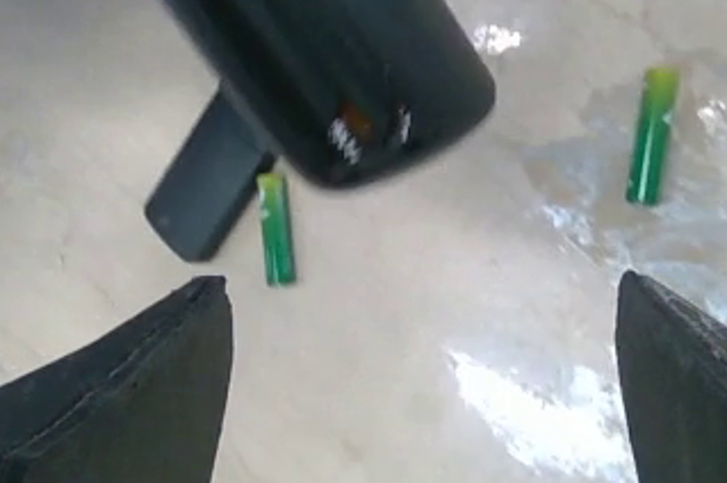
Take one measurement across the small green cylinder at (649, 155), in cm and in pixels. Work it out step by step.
Actual size ≈ 4.2 cm
Edges: (642, 204), (663, 69)
Size in the image = √((663 - 642)² + (204 - 69)²) = 137 px
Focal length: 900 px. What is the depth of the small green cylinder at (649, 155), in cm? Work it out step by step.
Depth = focal length · actual size / size in the image = 900 · 4.2 / 137 = 27.6 cm
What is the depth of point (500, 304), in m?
0.30
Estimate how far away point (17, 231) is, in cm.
42.6
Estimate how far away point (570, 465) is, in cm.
28.8
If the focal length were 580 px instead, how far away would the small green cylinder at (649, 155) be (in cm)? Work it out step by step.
Depth = focal length · actual size / size in the image = 580 · 4.2 / 137 = 17.8 cm
